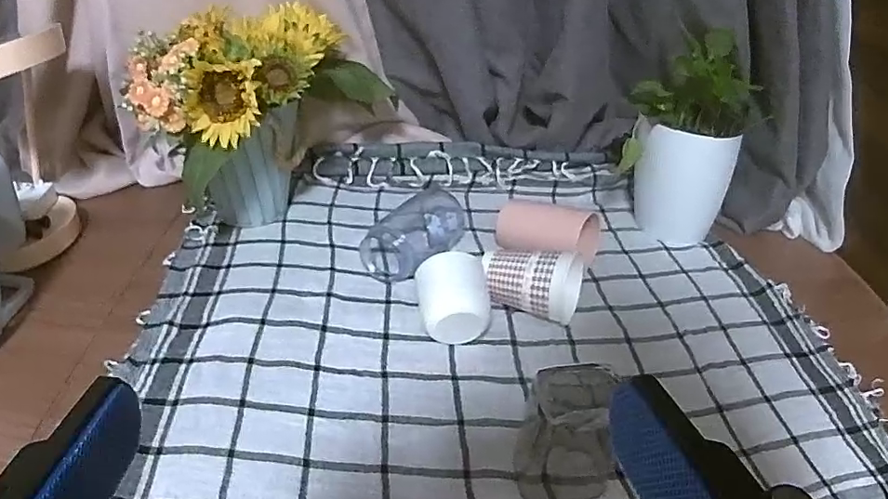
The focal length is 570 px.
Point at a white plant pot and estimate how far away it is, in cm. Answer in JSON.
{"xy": [683, 172], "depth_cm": 59.9}
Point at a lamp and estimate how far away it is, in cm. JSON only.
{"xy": [53, 222], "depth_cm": 68.0}
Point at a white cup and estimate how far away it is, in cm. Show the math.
Position in the image: (451, 282)
Endpoints: (444, 252), (462, 343)
Apparent size = sqrt((462 - 444)^2 + (343 - 252)^2) = 93 px
Real size: about 8.4 cm
Distance from the camera = focal length * real size / apparent size = 570 * 8.4 / 93 = 51.5 cm
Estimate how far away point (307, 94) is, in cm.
77.0
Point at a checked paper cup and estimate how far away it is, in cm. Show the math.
Position in the image: (538, 282)
Endpoints: (532, 313), (535, 252)
Apparent size = sqrt((535 - 532)^2 + (313 - 252)^2) = 61 px
Real size: about 5.8 cm
Distance from the camera = focal length * real size / apparent size = 570 * 5.8 / 61 = 54.2 cm
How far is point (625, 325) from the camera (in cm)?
52.1
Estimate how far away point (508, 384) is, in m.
0.462
